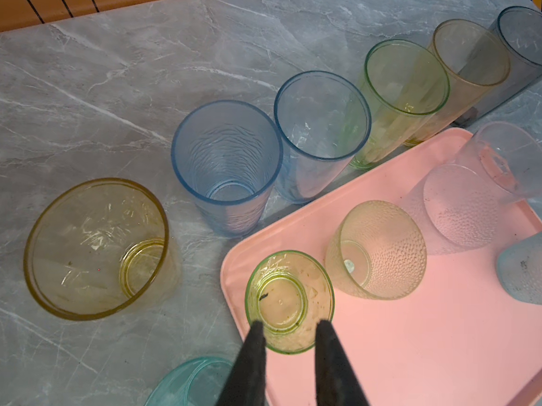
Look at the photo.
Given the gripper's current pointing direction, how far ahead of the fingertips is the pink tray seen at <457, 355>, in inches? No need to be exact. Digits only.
6

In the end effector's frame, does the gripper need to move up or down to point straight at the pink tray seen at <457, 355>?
down

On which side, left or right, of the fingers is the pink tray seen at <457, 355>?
right

